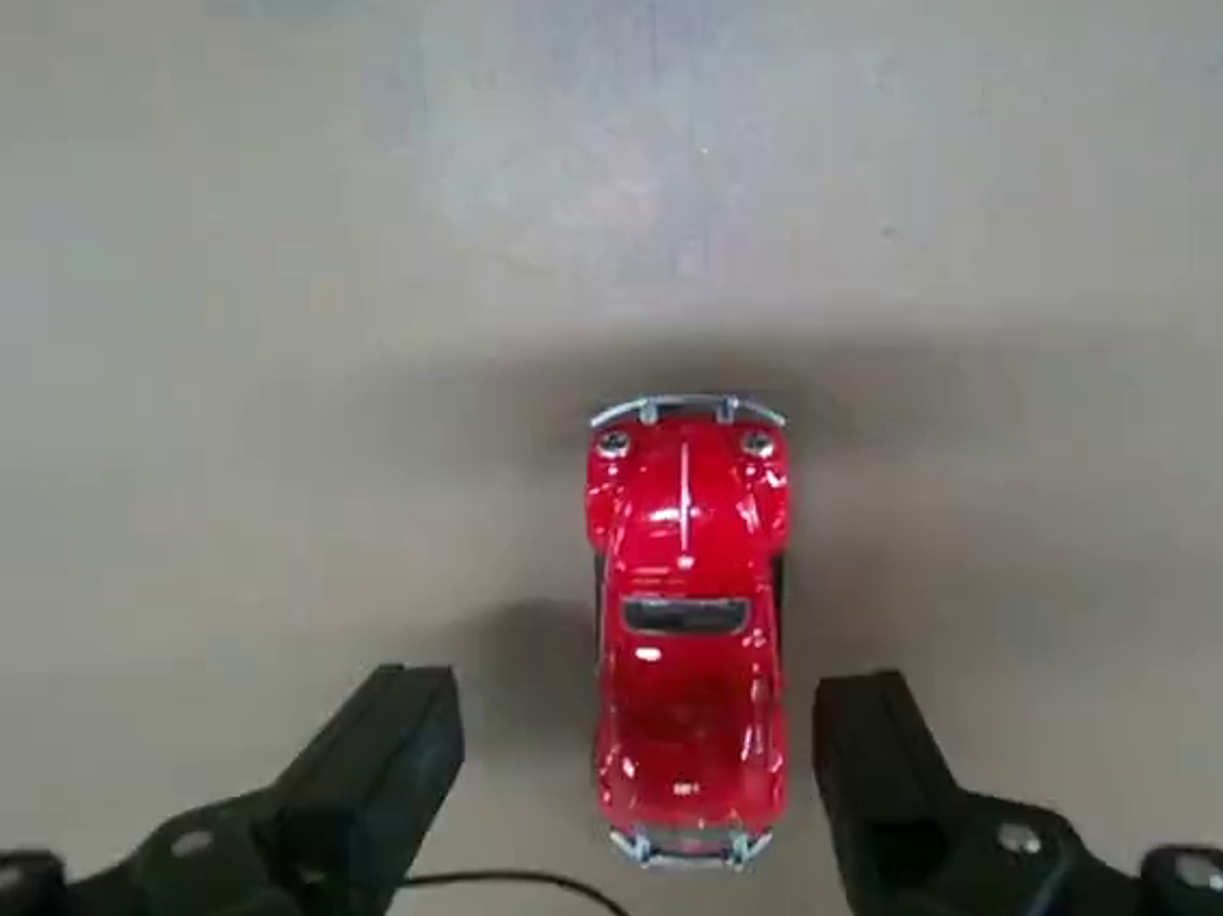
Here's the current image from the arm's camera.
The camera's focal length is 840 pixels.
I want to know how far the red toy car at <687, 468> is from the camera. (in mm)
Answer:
162 millimeters
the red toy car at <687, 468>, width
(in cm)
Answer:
3.6 centimeters
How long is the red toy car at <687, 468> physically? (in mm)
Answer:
98 millimeters
